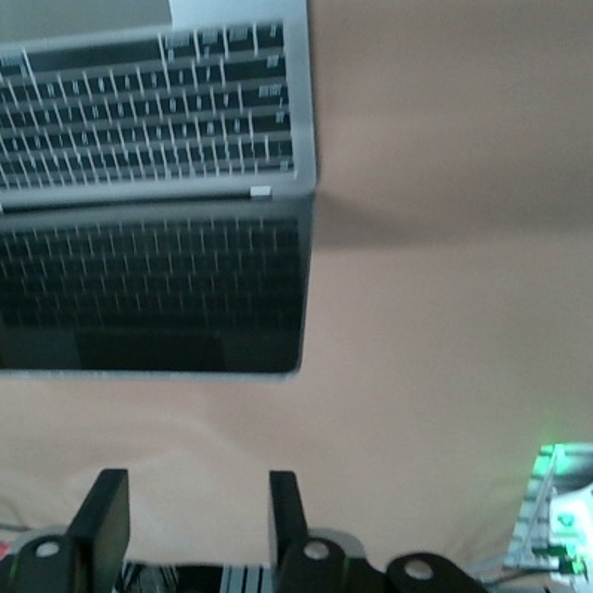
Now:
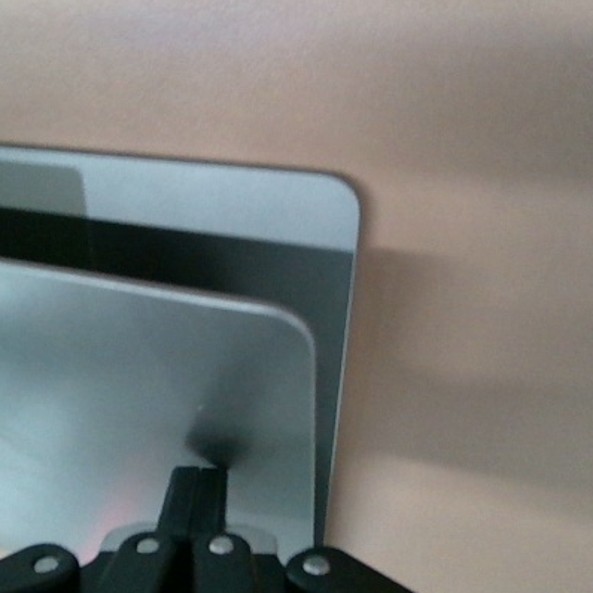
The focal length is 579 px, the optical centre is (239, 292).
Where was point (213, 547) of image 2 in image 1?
on the gripper
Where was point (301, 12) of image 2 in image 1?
out of view
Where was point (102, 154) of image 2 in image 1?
out of view
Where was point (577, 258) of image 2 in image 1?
out of view
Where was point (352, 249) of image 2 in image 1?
out of view
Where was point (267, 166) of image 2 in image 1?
out of view
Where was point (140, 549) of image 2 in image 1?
on the gripper
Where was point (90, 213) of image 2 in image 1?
out of view
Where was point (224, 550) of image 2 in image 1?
on the gripper
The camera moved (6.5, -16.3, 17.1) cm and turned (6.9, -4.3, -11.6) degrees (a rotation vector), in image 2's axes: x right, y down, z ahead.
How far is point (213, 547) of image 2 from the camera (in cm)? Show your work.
In image 1: it moves with the camera, so can't triangulate
Depth ≈ 11.6 cm
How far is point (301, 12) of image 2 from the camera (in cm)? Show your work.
In image 1: out of view, so can't triangulate
Depth ≈ 14.5 cm
